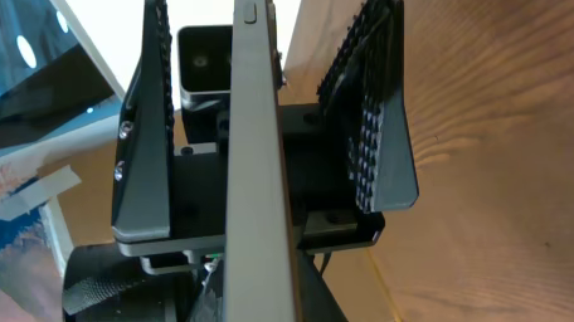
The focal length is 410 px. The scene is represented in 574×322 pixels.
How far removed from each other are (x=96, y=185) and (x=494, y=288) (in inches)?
27.90

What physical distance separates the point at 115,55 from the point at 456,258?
0.600 meters

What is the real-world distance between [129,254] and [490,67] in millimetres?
355

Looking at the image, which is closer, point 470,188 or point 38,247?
point 470,188

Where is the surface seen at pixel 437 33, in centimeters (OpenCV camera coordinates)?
(15.1, -12.9, 42.0)

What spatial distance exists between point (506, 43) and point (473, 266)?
11.78 inches

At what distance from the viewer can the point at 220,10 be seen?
0.632 metres

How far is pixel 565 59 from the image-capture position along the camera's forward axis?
30.8 centimetres

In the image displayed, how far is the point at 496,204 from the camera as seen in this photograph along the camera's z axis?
0.446 metres

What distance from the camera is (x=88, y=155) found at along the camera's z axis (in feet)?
2.703

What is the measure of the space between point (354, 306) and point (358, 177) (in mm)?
786

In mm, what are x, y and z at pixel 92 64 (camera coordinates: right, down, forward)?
(-337, -166, 670)

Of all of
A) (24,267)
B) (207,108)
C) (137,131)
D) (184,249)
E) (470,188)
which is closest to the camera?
(137,131)

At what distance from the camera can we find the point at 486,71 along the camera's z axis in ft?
1.251

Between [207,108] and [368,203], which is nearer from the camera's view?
[368,203]

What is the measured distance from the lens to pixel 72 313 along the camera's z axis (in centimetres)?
20.3

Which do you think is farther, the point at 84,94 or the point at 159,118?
the point at 84,94

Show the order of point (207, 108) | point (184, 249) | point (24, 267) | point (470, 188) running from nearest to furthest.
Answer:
point (184, 249) < point (207, 108) < point (470, 188) < point (24, 267)

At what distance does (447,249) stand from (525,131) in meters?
0.257

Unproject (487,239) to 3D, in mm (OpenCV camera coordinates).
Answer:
(224, 88, 485)

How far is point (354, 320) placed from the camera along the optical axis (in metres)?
0.883

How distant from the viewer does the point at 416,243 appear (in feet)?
2.182

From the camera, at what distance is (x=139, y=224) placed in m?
0.127
